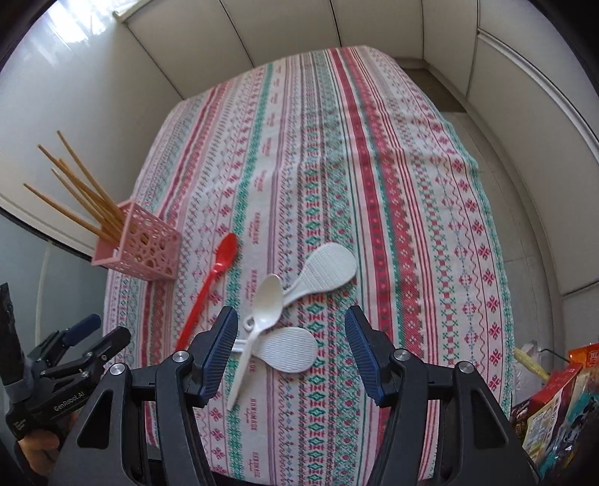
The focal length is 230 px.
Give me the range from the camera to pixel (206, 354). About 3.0 inches.
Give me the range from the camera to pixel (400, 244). About 8.7 inches.
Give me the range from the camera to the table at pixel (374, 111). About 11.6 inches.
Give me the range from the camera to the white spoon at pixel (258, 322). About 8.7 inches.
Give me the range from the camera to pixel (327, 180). About 10.6 inches.
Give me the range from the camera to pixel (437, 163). About 9.1 inches.
